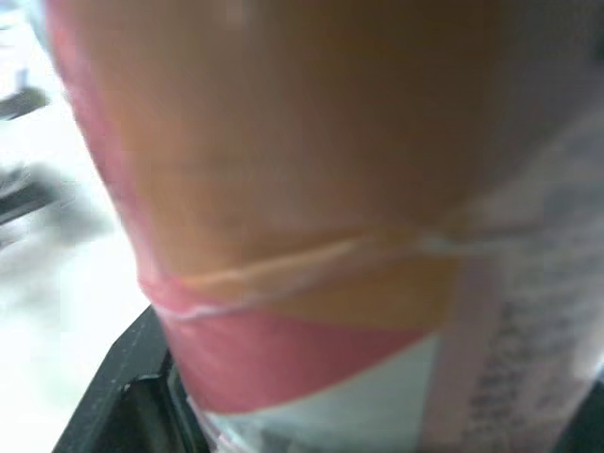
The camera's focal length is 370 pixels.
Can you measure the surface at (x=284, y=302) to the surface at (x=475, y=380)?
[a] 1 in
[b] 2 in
[a] 1 in

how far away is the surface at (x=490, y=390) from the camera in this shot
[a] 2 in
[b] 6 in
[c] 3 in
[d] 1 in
[a] 2 in

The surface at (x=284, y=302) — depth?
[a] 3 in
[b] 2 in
[b] 2 in

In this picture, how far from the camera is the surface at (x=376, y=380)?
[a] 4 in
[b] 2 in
[b] 2 in

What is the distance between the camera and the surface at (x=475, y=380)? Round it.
2 in

